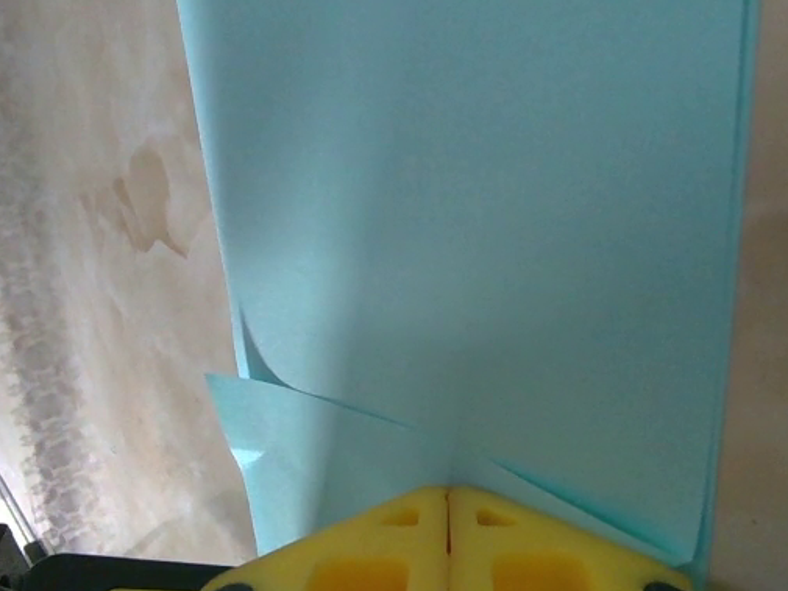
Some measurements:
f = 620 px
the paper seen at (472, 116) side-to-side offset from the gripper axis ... Right 3 millimetres
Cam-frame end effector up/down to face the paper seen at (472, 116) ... Up
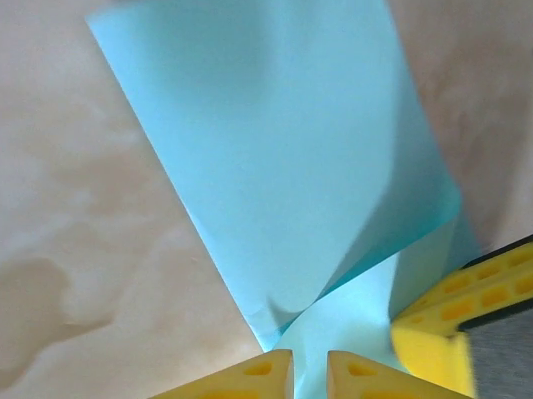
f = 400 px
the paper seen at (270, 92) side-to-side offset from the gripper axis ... Left 13 millimetres
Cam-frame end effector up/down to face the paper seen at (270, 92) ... Up
